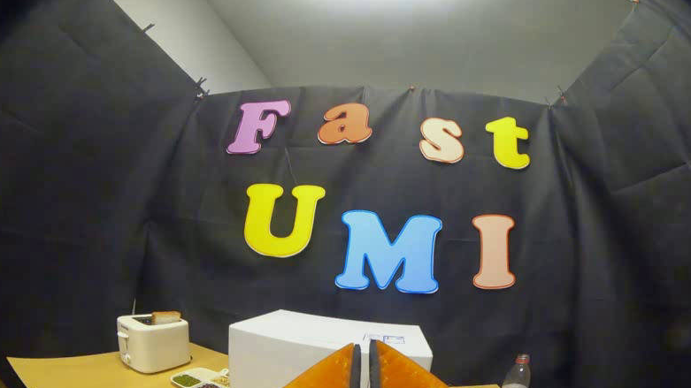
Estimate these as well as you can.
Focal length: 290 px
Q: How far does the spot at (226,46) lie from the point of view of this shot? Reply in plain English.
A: The depth of the spot at (226,46) is 1.993 m.
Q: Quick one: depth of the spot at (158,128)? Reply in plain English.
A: The spot at (158,128) sits 1.092 m from the camera.
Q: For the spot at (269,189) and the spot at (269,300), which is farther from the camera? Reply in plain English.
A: Looking at the spot at (269,189) and the spot at (269,300), the one further back is the spot at (269,189).
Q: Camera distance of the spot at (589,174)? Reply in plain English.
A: The distance from the camera to the spot at (589,174) is 0.753 m.
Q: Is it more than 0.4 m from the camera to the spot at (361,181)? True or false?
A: True
